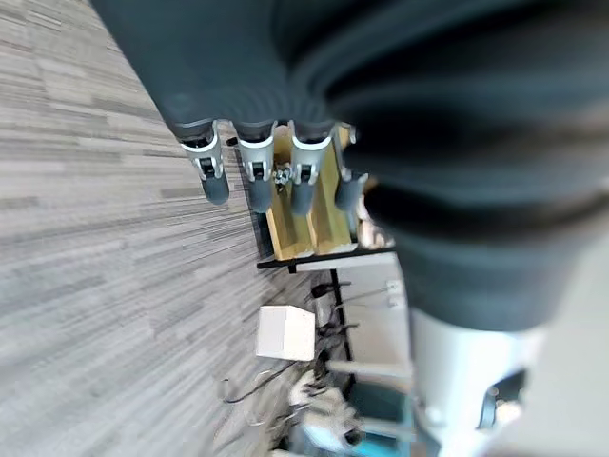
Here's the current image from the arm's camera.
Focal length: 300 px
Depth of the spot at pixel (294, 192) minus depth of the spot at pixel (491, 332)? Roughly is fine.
9 cm

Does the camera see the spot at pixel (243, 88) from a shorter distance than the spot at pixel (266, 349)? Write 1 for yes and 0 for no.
1

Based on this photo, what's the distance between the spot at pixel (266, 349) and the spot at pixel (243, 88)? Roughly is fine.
125 cm

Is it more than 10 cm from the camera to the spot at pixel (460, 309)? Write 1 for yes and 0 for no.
0

